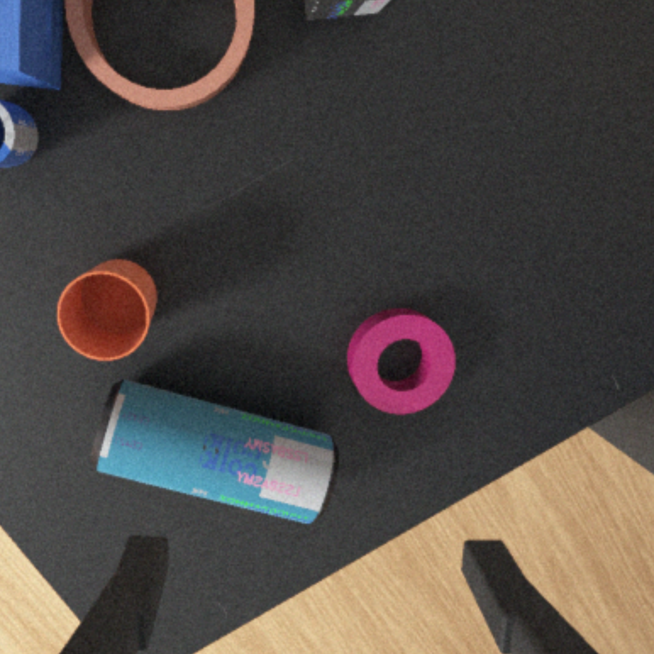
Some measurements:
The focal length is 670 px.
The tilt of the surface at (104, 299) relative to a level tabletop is 0°.
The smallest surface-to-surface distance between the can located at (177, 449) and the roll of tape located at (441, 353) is 2.9 cm.
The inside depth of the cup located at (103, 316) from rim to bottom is 4.6 cm.
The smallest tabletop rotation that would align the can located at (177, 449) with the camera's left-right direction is 19°.
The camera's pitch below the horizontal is 74°.
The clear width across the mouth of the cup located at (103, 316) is 4.3 cm.
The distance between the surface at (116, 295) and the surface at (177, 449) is 9.4 cm.
